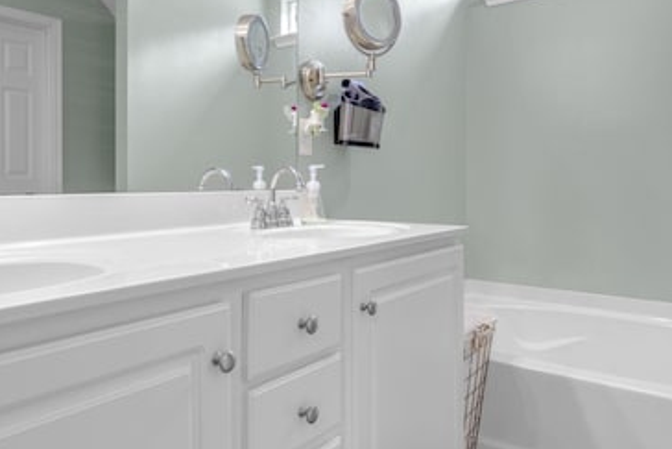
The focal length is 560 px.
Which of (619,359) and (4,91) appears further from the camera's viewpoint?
(619,359)

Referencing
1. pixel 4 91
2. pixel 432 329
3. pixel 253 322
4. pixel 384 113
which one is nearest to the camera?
pixel 253 322

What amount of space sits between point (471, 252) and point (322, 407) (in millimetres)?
2191

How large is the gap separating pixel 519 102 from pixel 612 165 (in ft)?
1.77

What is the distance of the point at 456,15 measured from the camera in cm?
297

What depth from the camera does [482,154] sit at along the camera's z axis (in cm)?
309

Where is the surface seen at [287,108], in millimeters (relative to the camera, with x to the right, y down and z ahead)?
(-172, -399, 1884)

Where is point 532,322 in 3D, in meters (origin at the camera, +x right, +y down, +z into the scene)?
(0.93, 0.46, 2.80)

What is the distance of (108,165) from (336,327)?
0.69 metres

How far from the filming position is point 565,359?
2620mm

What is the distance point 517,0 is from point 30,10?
2.47m

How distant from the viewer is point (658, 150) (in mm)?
2616

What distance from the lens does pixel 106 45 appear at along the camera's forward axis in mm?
1291

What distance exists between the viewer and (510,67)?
2.97 metres

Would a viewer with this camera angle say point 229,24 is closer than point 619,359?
Yes

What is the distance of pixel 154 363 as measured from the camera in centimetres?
74

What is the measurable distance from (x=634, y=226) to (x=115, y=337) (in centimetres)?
260

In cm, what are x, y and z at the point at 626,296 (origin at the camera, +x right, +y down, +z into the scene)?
(133, 33, 273)

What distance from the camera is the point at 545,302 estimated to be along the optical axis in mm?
2896

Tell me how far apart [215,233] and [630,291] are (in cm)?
210

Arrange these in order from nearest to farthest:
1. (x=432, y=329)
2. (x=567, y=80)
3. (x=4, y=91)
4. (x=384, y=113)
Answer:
(x=4, y=91)
(x=432, y=329)
(x=384, y=113)
(x=567, y=80)

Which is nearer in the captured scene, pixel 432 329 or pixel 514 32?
pixel 432 329

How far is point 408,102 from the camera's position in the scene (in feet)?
8.37
